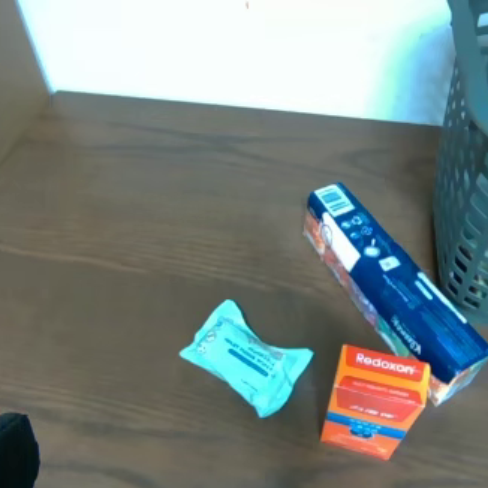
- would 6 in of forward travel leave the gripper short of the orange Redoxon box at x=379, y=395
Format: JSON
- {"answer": true}
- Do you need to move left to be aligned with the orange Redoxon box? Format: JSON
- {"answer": false}
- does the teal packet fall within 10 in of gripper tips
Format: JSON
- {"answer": false}
